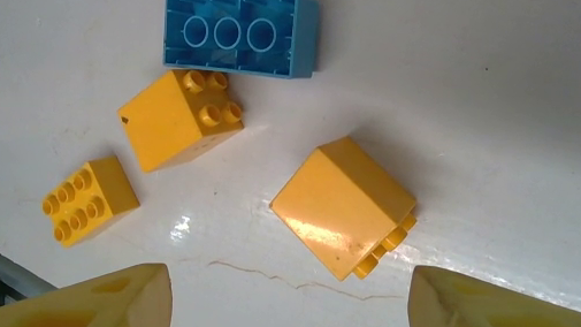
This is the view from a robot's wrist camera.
Q1. After a horizontal flip of the picture, which one should I tell a viewer is the leftmost, the overturned blue brick at (x=238, y=33) or the tilted yellow brick at (x=344, y=206)?
A1. The tilted yellow brick.

Q2. If you crop this photo from the top edge downward, is the overturned blue brick at (x=238, y=33) the last of the two to be cut away, compared with the tilted yellow brick at (x=344, y=206)?
A2. No.

Q3. If the tilted yellow brick at (x=344, y=206) were nudged slightly to the left in the image, would the gap between it and the overturned blue brick at (x=238, y=33) in the photo shrink?
A3. Yes.

Q4. Measuring distance in pixels from the image's bottom edge, which of the tilted yellow brick at (x=344, y=206) or the overturned blue brick at (x=238, y=33) is farther?
A4. The overturned blue brick.

